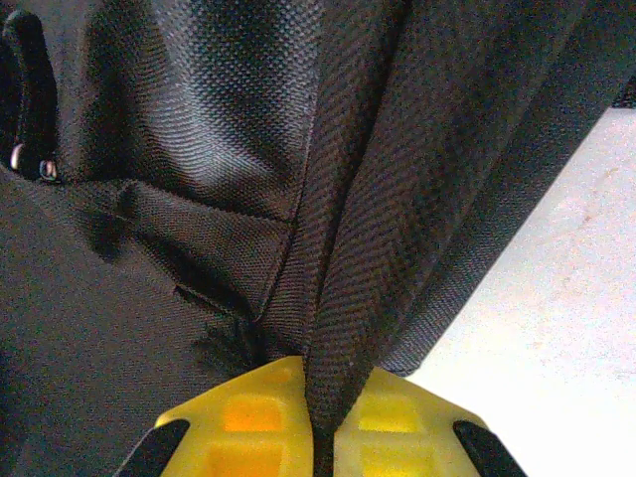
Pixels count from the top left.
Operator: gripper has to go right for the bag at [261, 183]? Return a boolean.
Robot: False
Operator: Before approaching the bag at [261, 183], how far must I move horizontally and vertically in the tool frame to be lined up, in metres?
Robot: 0.018 metres to the left, 0.035 metres up
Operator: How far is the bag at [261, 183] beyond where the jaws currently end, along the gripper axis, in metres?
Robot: Approximately 0.042 metres
